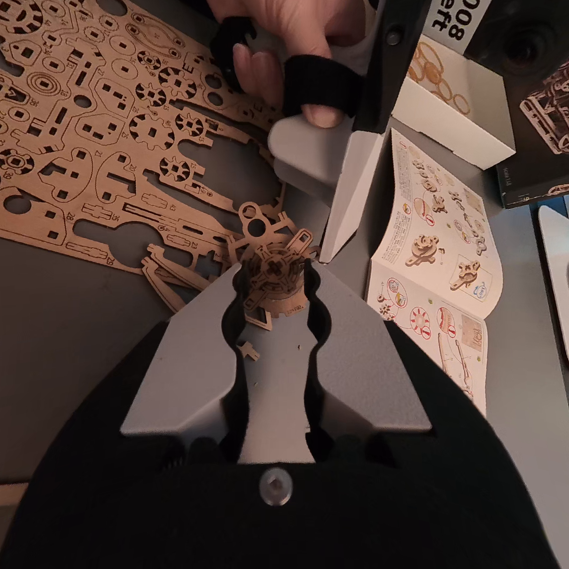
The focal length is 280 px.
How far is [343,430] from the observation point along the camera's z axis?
0.223 feet

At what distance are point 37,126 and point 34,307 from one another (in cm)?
9.0

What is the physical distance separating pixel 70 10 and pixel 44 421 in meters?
0.214

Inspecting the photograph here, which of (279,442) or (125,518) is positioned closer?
(125,518)

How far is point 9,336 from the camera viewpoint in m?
0.115

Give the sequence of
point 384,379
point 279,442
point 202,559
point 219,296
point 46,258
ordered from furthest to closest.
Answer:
point 279,442, point 46,258, point 219,296, point 384,379, point 202,559

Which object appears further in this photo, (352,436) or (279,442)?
(279,442)

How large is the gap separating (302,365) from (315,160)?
118mm

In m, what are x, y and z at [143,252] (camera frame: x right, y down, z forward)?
(-0.074, -0.016, 0.148)

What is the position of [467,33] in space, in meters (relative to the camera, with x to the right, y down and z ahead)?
(0.105, -0.143, 0.166)

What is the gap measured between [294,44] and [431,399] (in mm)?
169

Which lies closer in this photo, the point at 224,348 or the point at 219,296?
the point at 224,348

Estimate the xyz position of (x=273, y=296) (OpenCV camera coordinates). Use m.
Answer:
(-0.006, 0.008, 0.157)

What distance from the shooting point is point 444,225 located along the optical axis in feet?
0.820

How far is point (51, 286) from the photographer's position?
0.126 meters

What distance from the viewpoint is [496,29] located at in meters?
0.157

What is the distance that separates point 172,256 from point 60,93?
10.0cm

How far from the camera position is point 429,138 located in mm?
308

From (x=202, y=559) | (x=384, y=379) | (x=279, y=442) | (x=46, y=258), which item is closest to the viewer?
(x=202, y=559)

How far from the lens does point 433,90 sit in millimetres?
332

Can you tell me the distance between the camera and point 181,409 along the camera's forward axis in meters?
0.066

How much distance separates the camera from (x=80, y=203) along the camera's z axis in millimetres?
138

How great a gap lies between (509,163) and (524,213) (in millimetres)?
82
